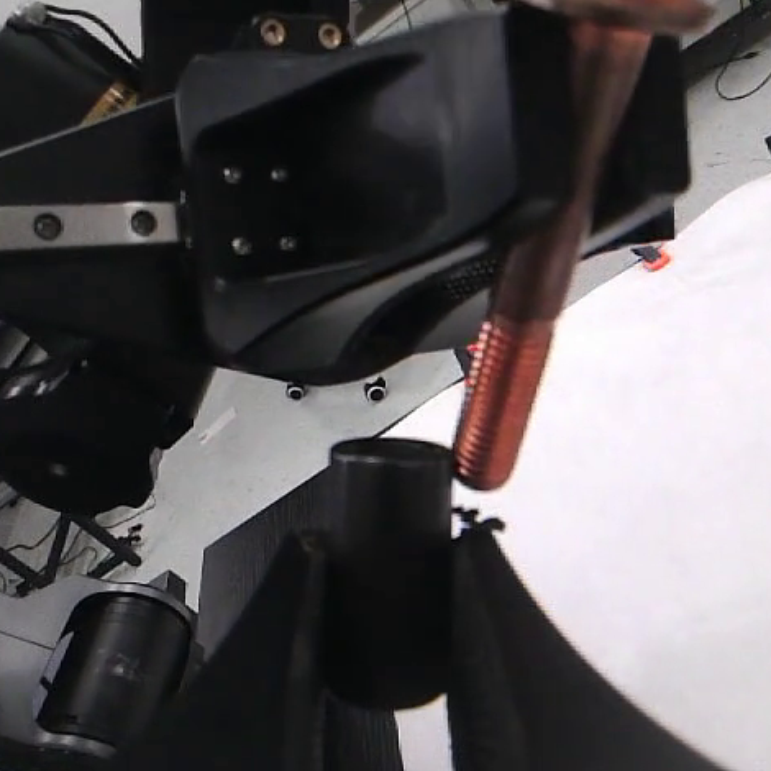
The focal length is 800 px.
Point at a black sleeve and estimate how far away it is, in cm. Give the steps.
Pixel: (386, 593)
Edges: (381, 709), (386, 438)
Size in the image = √((386 − 381)² + (709 − 438)²) = 271 px
True size ≈ 3.4 cm
Distance from the camera = focal length × true size ÷ size in the image = 800 × 3.4 ÷ 271 = 10.0 cm
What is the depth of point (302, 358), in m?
0.148
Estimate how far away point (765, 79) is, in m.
1.931
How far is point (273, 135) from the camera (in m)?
0.131
